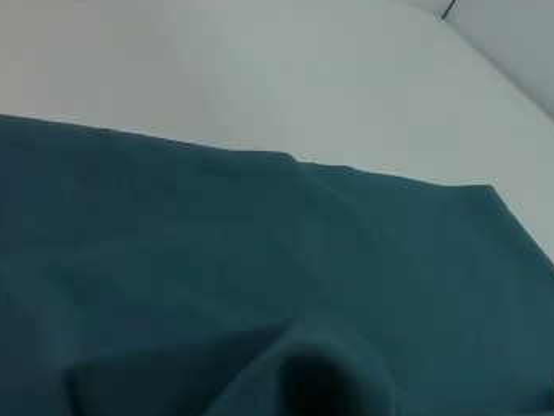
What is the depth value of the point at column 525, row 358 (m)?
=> 0.564 meters.
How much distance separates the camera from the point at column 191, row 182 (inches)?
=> 21.0 inches.
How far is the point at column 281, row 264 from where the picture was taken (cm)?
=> 51.0 centimeters.
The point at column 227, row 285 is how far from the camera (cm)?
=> 46.5 centimeters.
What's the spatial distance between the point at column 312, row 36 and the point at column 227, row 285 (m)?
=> 0.474 meters.
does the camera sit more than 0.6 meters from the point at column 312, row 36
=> Yep.
